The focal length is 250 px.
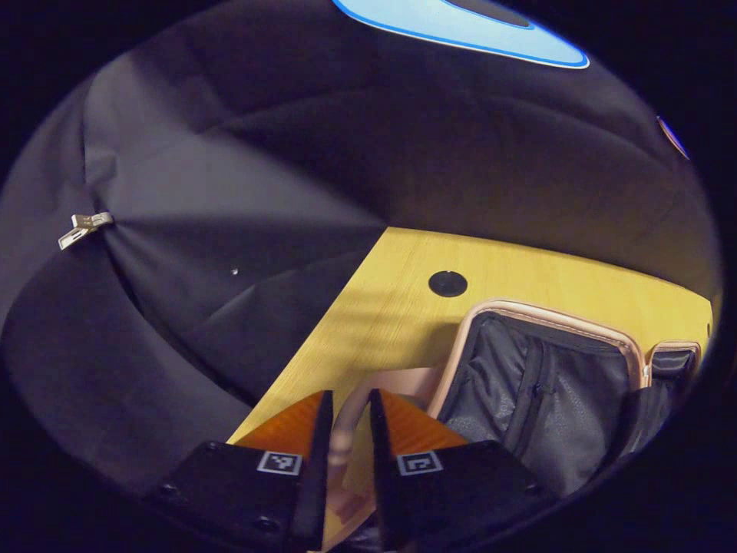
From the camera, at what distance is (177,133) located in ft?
0.728

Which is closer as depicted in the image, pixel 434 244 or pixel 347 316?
pixel 347 316

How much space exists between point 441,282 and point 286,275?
0.951ft

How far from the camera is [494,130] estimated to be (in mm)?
211

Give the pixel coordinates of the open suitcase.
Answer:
[553, 384]

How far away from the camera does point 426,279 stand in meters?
0.311

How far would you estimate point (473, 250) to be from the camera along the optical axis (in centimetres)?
34.0

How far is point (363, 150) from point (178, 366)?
1.648ft

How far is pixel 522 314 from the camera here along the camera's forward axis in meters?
0.170

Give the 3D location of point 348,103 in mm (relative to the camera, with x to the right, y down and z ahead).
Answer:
(-19, -244, 233)

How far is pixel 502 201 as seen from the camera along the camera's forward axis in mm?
297

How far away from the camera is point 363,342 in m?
0.248

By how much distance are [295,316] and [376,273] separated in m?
0.192

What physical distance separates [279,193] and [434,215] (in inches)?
9.73

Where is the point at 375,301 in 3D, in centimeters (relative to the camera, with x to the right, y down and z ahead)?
(0.8, 3.4, 29.2)

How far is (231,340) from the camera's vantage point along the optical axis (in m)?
0.386

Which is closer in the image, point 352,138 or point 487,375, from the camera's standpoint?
point 487,375

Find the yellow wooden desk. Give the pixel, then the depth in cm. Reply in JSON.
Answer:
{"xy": [399, 299], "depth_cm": 29.0}

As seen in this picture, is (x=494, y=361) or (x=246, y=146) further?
(x=246, y=146)
